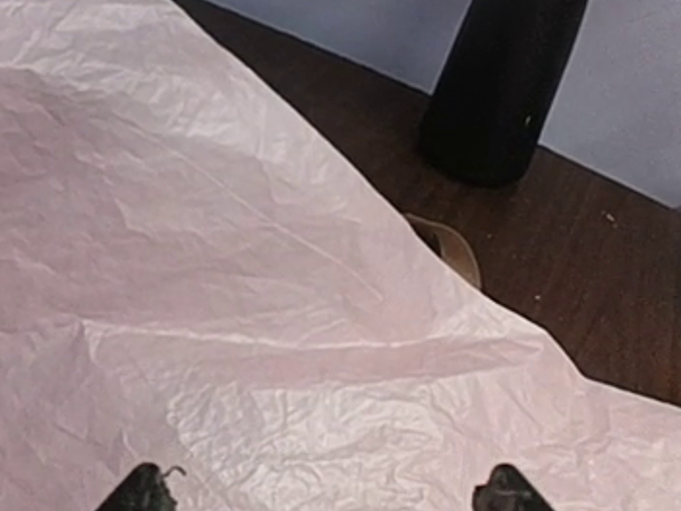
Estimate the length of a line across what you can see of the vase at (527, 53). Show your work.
True size ≈ 8.3 cm
Edge pixels: (460, 28), (564, 67)
Apparent size = √((564 − 460)² + (67 − 28)²) = 111 px
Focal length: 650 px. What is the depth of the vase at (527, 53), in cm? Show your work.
Depth = focal length × true size / apparent size = 650 × 8.3 / 111 = 48.6 cm
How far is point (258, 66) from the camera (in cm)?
59.8
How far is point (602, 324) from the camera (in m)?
0.405
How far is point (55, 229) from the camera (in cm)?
26.0
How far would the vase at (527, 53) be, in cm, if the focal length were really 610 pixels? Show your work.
Depth = focal length × true size / apparent size = 610 × 8.3 / 111 = 45.6 cm
